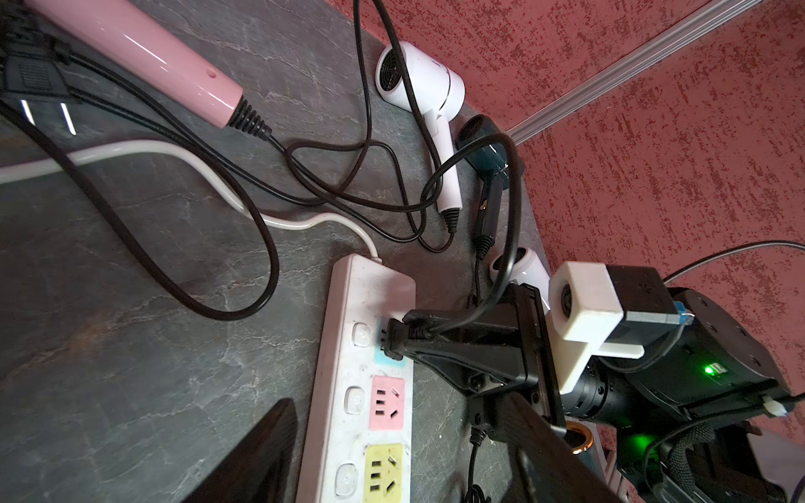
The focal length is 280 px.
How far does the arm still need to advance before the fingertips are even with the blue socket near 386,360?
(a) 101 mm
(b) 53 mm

(a)

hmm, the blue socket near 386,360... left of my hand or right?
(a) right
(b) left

(b)

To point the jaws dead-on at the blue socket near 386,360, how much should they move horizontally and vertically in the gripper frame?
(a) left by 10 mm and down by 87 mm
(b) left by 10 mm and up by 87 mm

(a)

